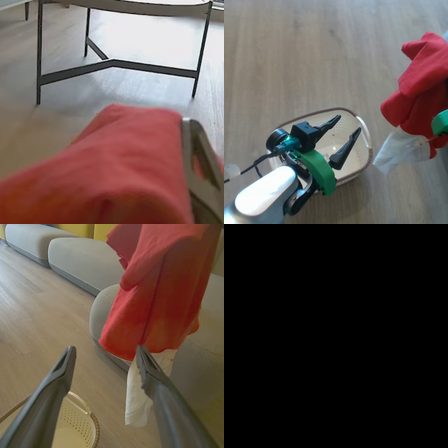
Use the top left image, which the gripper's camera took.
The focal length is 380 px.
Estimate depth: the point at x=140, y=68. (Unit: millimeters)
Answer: 1720 millimeters
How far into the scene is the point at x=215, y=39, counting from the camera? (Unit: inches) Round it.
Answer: 112 inches
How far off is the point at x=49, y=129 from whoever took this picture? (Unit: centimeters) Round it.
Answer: 138 centimeters
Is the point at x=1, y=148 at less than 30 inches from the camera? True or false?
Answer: False
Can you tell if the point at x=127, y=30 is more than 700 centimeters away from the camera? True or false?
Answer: False
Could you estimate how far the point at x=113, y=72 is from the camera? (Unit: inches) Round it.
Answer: 77 inches
